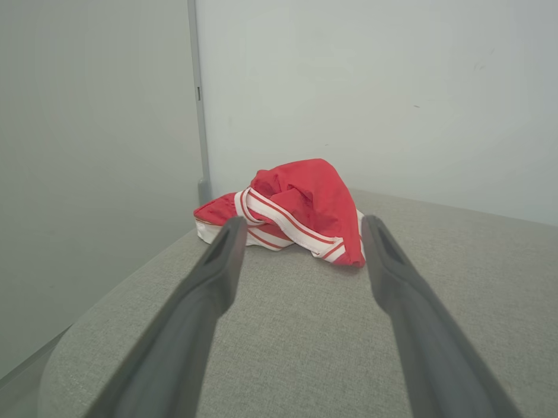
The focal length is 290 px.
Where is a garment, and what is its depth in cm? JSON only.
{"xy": [292, 210], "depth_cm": 34.8}
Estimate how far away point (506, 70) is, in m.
0.575
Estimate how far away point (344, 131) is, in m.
0.738
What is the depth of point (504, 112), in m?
0.603
